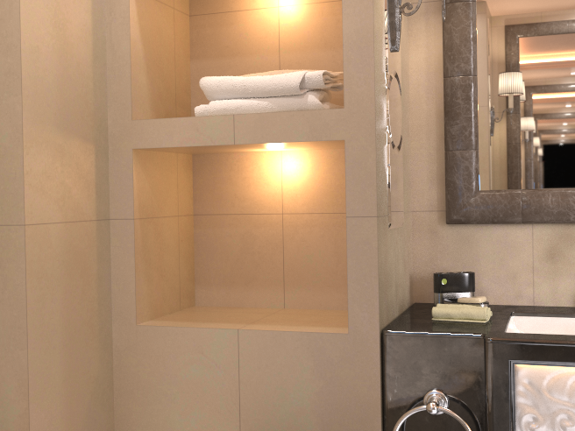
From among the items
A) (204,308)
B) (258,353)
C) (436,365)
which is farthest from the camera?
(204,308)

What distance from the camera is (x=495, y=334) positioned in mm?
1850

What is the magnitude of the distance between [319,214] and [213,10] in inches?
28.9

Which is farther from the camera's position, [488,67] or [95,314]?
[488,67]

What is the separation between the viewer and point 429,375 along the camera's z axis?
6.24 feet

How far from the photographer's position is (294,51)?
7.80 feet

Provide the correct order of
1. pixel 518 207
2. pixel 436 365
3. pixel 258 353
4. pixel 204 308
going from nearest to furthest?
pixel 436 365
pixel 258 353
pixel 518 207
pixel 204 308

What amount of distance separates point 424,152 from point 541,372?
32.4 inches

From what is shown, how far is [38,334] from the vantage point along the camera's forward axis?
1.87 meters

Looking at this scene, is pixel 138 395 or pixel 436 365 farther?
pixel 138 395

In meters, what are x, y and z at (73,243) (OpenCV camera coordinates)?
(-0.55, 0.07, 2.01)

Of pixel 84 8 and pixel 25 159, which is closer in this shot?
pixel 25 159

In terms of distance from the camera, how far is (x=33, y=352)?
1.85 meters

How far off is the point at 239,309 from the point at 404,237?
556mm

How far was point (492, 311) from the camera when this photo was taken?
2.20m

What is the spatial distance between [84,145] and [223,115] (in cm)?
38

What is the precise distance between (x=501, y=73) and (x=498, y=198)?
0.37 metres

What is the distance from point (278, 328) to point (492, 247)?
72cm

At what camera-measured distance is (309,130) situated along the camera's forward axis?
6.49ft

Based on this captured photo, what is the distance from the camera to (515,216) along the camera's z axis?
2263mm

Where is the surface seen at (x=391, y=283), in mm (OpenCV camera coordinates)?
(278, 181, 2083)

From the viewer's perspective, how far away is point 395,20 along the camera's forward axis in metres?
2.11

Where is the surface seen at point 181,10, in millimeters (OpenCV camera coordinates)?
(-335, -643, 2431)
